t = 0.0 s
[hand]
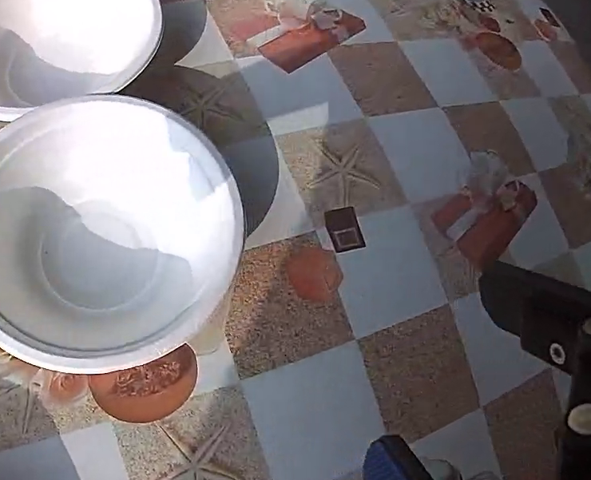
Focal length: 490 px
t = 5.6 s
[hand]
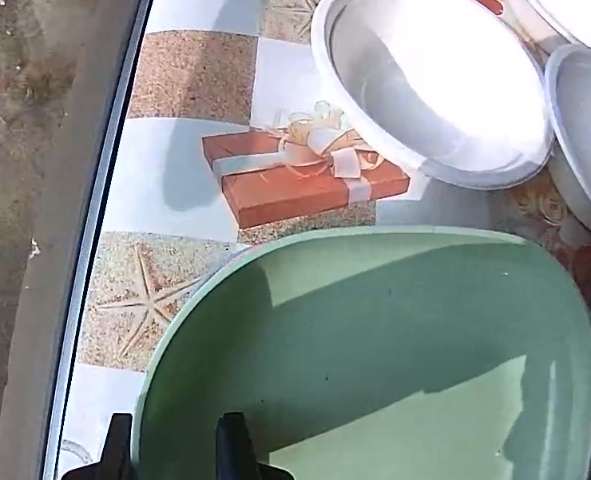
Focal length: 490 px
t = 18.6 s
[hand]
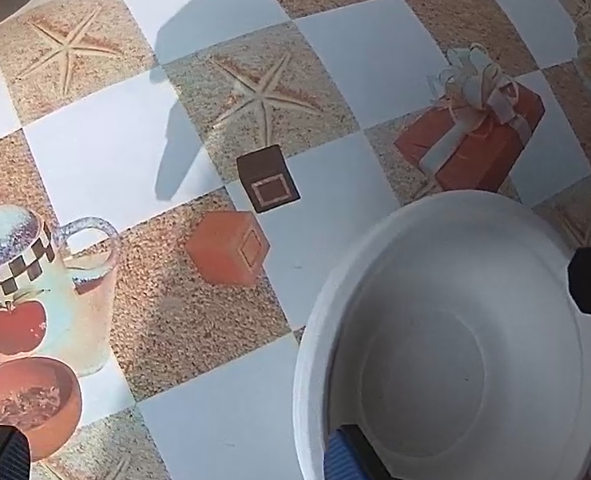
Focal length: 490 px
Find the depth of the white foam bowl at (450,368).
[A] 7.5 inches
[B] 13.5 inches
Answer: A
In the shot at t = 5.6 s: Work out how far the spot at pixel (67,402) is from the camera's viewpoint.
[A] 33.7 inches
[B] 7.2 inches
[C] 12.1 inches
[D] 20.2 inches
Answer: B
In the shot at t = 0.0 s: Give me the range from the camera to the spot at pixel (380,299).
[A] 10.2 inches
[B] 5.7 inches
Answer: A
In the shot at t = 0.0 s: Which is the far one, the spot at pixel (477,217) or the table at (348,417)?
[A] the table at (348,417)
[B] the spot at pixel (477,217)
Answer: B
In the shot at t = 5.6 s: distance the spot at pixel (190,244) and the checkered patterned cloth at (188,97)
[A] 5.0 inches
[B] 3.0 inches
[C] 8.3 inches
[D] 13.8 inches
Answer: B
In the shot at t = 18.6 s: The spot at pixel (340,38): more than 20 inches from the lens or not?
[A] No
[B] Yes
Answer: A
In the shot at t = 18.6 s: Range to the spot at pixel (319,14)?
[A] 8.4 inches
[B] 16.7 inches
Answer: A
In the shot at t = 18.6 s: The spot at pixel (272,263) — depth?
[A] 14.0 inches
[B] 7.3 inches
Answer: B
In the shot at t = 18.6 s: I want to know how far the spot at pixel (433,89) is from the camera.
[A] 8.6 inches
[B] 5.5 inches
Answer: A
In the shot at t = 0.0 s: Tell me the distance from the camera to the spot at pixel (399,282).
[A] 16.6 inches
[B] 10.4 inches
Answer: B
